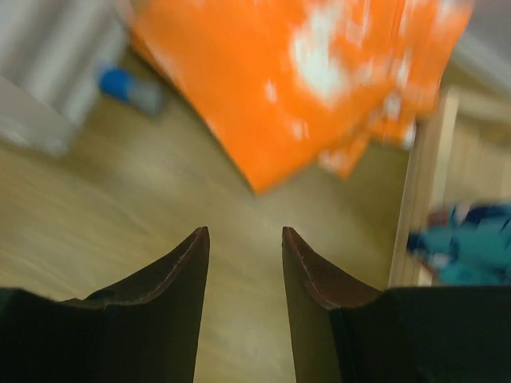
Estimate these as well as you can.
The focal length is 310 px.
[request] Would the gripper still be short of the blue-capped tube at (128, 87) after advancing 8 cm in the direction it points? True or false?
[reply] true
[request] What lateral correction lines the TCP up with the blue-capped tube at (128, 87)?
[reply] left by 12.1 cm
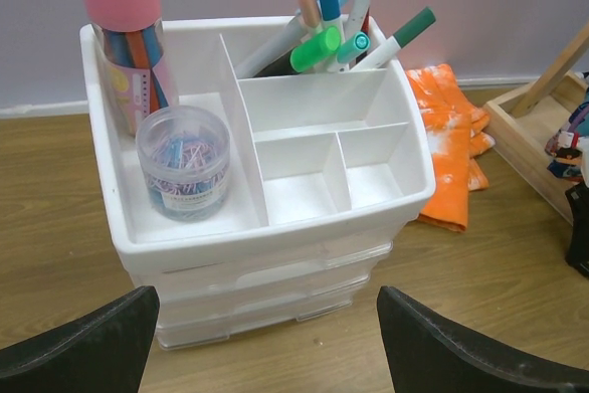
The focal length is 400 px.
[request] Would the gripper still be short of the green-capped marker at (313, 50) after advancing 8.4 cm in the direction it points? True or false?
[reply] true
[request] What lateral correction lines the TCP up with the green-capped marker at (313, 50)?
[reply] right by 2.8 cm
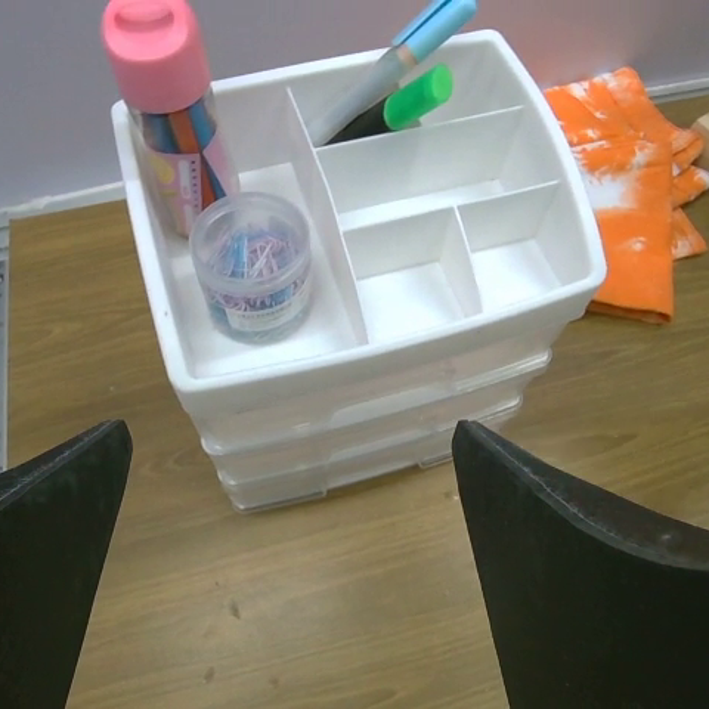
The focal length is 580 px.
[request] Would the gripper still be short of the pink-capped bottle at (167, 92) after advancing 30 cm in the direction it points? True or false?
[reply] false
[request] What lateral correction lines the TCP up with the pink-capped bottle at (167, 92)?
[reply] left by 5.9 cm
